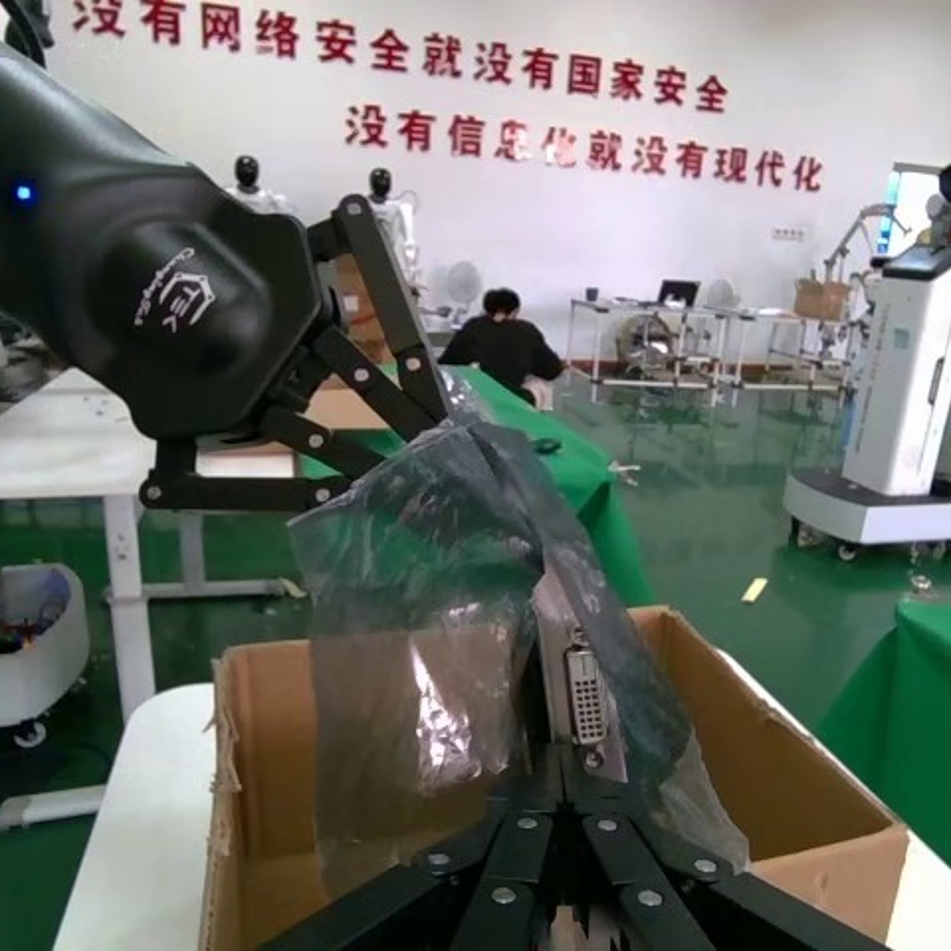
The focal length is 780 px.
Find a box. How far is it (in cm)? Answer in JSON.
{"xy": [821, 302], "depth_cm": 553.7}
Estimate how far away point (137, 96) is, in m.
4.920
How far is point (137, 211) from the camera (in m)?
0.225
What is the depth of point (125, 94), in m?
4.906
